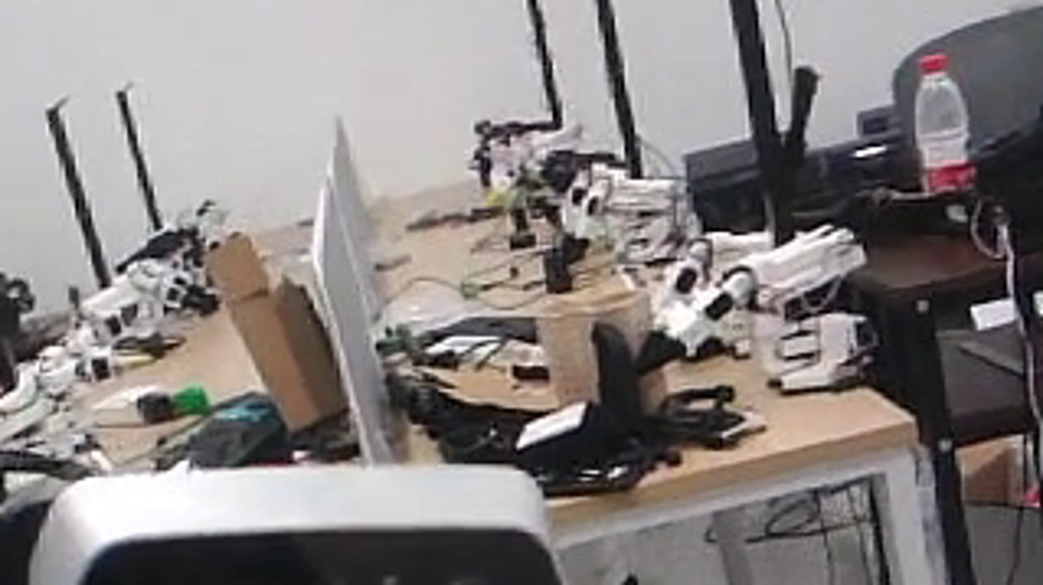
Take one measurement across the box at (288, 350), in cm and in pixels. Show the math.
Actual span ≈ 20.1 cm
Edge pixels: (262, 291), (320, 419)
Span in pixels = √((320 − 262)² + (419 − 291)²) = 141 px
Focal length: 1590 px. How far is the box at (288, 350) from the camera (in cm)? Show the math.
Depth = focal length × actual span / span in pixels = 1590 × 20.1 / 141 = 226.7 cm
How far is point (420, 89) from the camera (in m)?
4.642
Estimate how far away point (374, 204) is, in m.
4.747
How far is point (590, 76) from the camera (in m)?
4.448
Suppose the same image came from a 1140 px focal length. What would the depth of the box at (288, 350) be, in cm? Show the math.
Depth = focal length × actual span / span in pixels = 1140 × 20.1 / 141 = 162.5 cm
